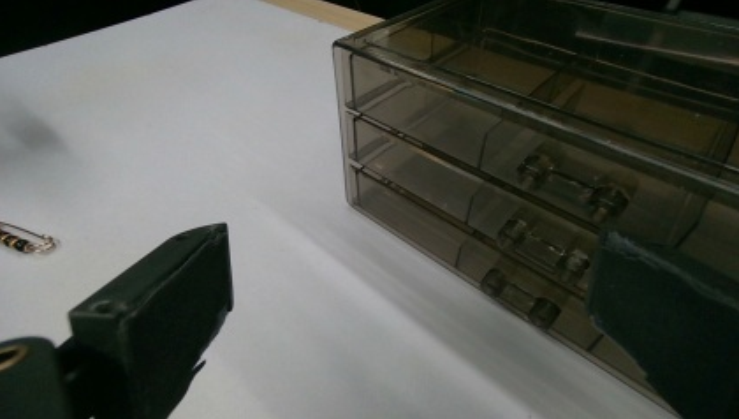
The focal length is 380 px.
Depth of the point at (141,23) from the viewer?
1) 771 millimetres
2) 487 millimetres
2
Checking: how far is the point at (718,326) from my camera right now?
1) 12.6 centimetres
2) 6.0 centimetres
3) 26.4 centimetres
2
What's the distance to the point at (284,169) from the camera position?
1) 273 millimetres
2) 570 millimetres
1
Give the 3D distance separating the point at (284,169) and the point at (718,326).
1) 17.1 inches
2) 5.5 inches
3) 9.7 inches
3
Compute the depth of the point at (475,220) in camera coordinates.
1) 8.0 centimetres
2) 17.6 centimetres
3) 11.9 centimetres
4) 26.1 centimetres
2
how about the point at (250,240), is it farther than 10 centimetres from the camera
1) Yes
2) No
1
